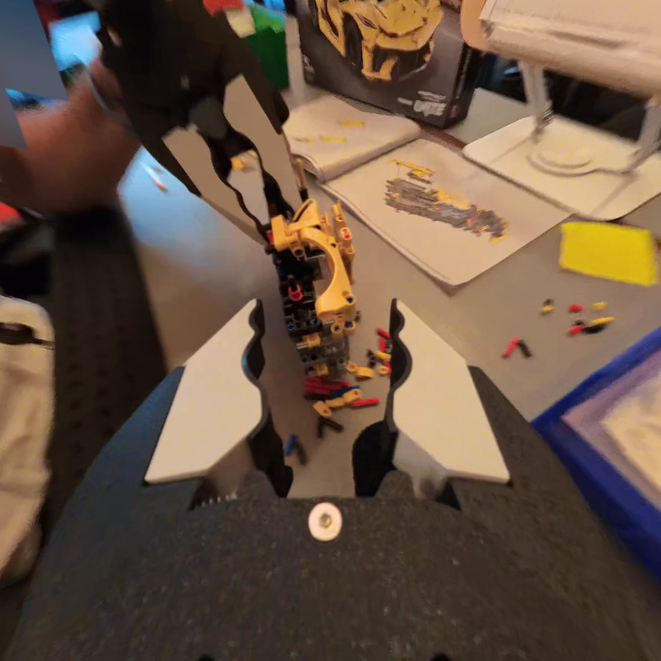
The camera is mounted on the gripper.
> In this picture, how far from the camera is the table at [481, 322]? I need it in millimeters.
268
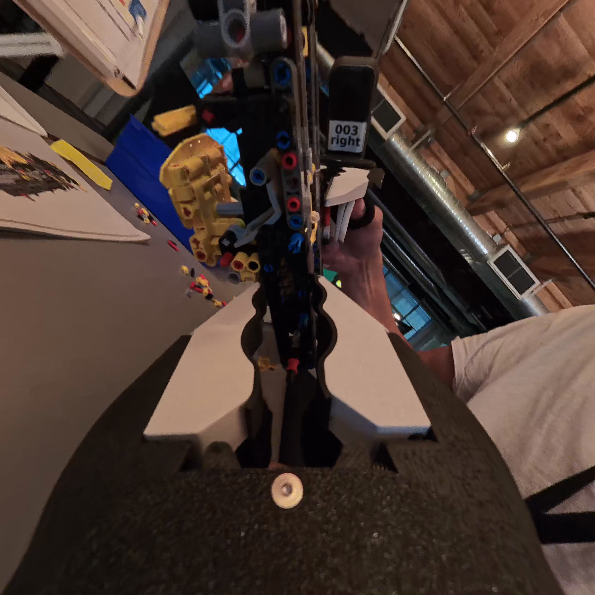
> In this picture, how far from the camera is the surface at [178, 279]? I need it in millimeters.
375
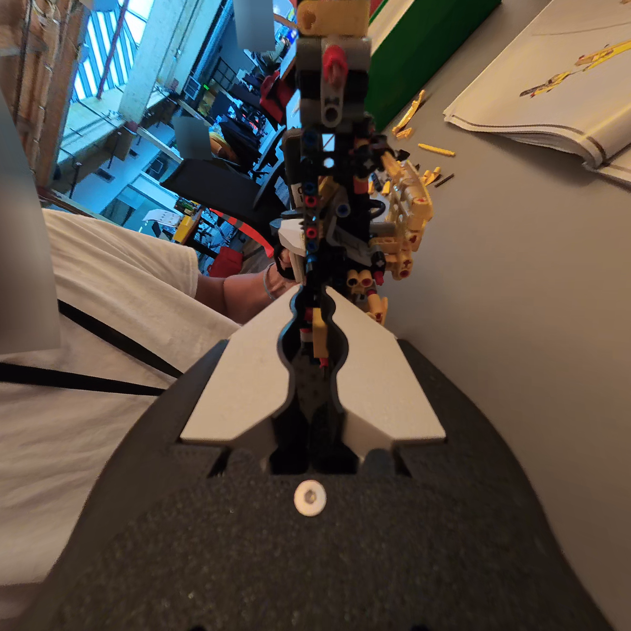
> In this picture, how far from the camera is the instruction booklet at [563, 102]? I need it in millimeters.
235
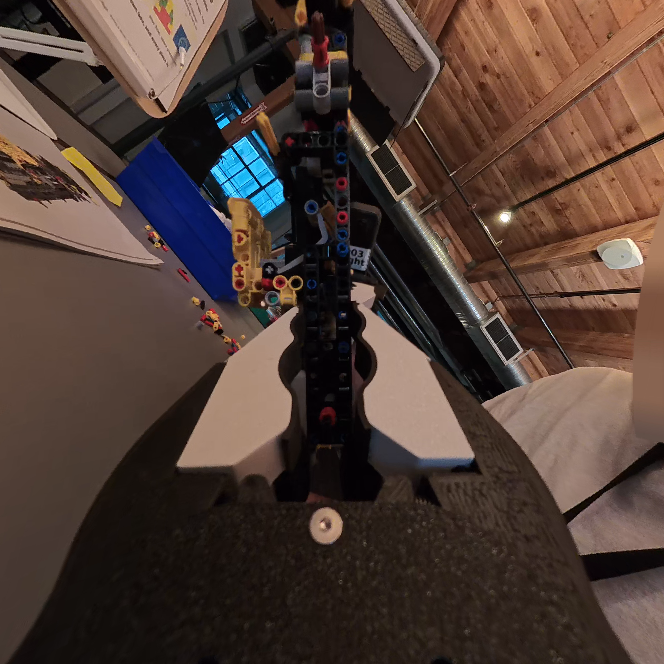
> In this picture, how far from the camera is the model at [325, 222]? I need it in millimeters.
134
